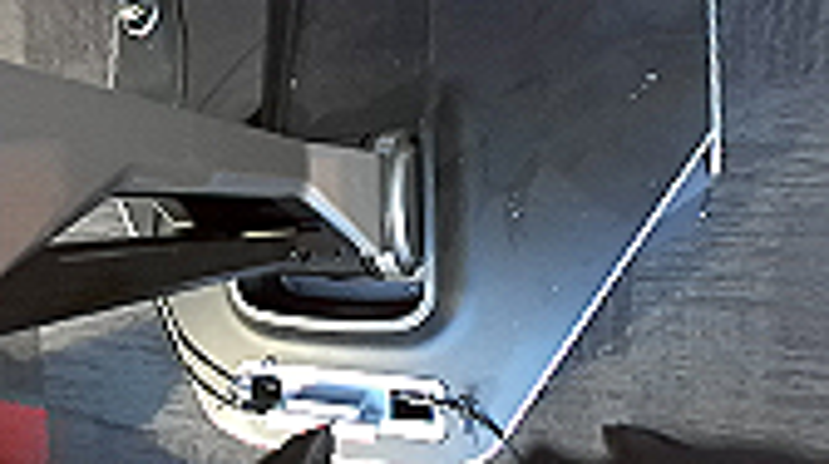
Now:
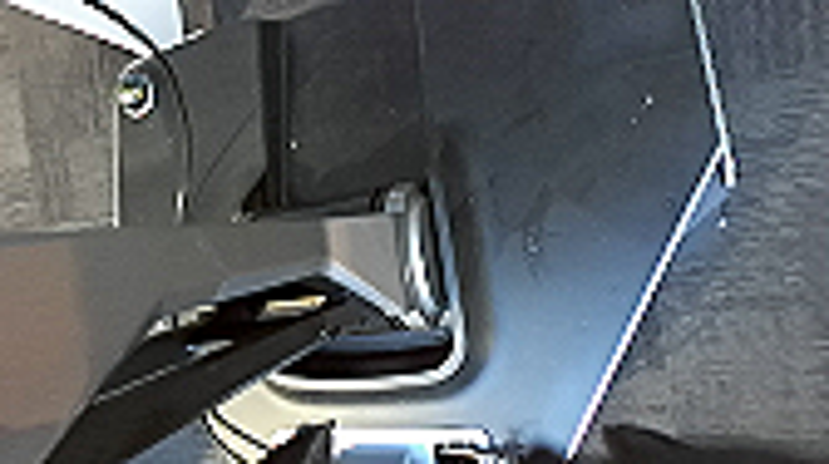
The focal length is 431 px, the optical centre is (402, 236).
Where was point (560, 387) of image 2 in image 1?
[520, 349]
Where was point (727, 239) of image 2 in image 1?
[707, 239]
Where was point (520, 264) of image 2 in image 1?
[499, 227]
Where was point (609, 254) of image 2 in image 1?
[587, 226]
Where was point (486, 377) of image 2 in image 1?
[451, 331]
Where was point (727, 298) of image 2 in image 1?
[698, 298]
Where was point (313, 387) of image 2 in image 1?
[284, 323]
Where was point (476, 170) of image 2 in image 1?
[469, 129]
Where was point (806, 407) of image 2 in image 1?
[756, 409]
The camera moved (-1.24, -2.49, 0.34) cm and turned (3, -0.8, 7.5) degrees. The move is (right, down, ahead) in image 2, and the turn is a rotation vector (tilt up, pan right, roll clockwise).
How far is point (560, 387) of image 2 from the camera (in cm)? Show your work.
Same point in image 1: (520, 349)
Lens distortion: small
Corrected for the turn = (520, 349) rotated by (-3, 0.8, -7.5) degrees = (544, 357)
Parallax in y = 357 − 387 = -30 px
Pixels from centre = 357 − 236 = 121 px
Depth = (focal length × move down − pixels from centre × move ahead) ÷ parallax = (431 × (-2.49) − 121 × 0.34) ÷ (-30) = (-1073.19 − 41.14) ÷ (-30) = -1114.33 ÷ (-30) = 37.1 cm
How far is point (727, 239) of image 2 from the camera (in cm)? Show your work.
Same point in image 1: (707, 239)
Lens distortion: small
Corrected for the turn = (707, 239) rotated by (-3, 0.8, -7.5) degrees = (715, 221)
Parallax in y = 221 − 239 = -18 px
Pixels from centre = 221 − 236 = -15 px
Depth = (focal length × move down − pixels from centre × move ahead) ÷ parallax = (431 × (-2.49) − (-15) × 0.34) ÷ (-18) = (-1073.19 − (-5.1)) ÷ (-18) = -1068.09 ÷ (-18) = 59.3 cm
